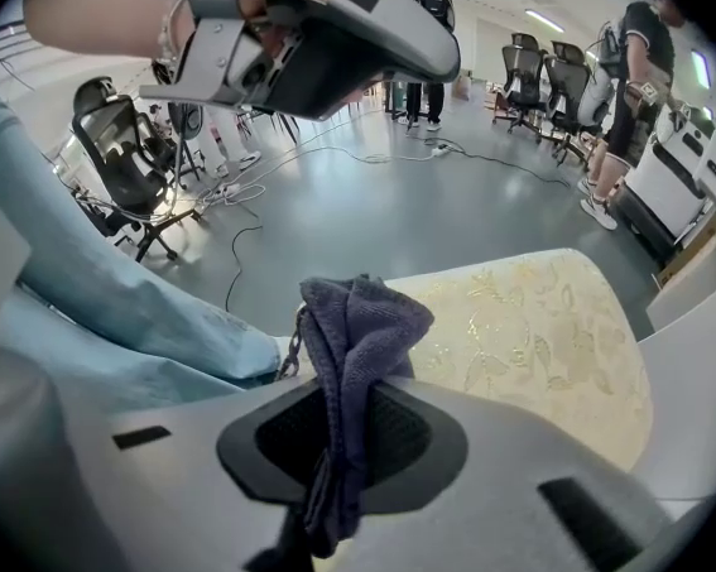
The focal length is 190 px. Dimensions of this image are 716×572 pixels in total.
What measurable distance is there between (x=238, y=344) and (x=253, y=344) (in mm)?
49

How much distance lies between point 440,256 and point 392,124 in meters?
1.852

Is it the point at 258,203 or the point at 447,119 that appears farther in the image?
the point at 447,119

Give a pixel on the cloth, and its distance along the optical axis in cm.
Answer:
[349,333], 9.9 cm

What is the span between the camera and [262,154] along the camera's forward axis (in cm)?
157.3

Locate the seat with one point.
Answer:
[532,339]

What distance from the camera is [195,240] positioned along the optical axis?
3.096ft

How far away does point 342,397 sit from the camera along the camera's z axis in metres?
0.085

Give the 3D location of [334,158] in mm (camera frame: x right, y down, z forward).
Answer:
(-171, -964, 1256)

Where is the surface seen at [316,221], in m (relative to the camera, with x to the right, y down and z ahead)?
(-0.200, -0.312, 0.872)

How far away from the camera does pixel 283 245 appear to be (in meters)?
0.811

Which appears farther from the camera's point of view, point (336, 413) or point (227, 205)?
point (227, 205)

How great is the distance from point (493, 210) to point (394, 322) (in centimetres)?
104.2

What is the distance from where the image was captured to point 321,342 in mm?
98

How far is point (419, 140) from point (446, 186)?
76.0cm

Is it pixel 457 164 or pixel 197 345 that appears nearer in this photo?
pixel 197 345

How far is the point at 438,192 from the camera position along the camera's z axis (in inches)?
35.74

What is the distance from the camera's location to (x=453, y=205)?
845mm

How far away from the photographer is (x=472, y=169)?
1.017 metres
